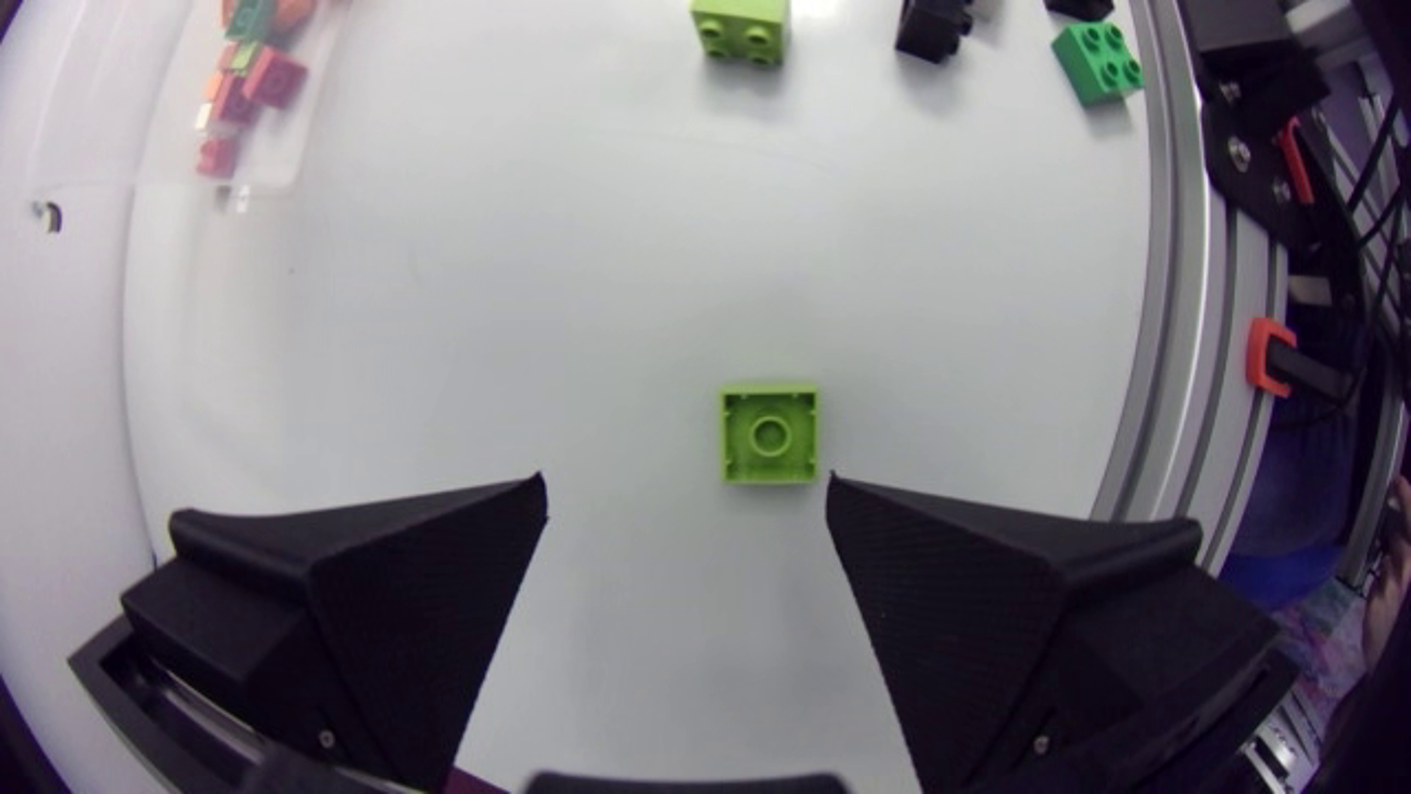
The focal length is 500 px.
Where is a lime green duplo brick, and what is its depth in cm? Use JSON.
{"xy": [766, 409], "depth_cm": 16.3}
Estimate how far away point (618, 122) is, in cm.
17.6
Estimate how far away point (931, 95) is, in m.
0.154
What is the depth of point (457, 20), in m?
0.184
